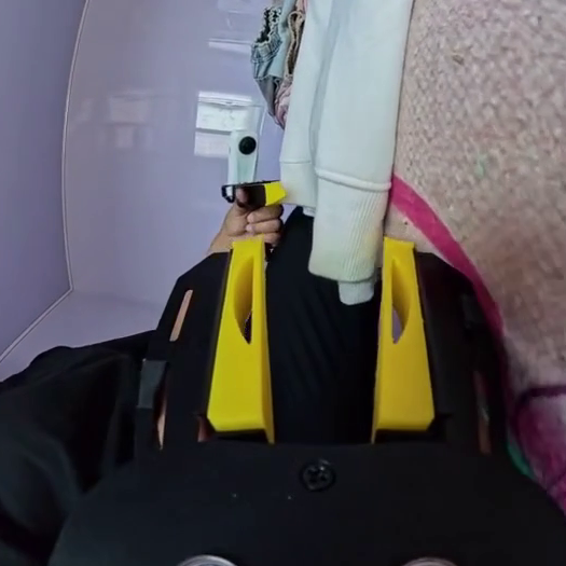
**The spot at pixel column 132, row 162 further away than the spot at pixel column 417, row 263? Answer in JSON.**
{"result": true}

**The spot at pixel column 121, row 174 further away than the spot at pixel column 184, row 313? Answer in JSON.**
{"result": true}

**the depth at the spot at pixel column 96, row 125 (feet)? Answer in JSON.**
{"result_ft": 7.4}

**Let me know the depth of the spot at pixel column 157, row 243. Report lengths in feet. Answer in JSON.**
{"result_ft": 9.0}

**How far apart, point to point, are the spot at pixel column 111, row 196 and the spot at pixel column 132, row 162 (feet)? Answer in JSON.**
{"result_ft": 1.3}

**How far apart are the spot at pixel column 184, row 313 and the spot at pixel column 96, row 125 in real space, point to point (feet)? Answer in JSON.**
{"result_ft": 10.1}

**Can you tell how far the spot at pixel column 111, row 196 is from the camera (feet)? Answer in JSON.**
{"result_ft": 8.3}

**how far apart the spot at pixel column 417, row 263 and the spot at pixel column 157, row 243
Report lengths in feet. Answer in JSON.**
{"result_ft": 9.6}

